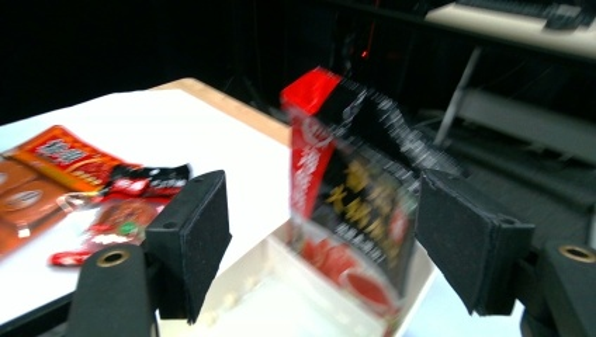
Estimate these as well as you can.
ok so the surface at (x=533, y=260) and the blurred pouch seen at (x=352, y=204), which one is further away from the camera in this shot the blurred pouch seen at (x=352, y=204)
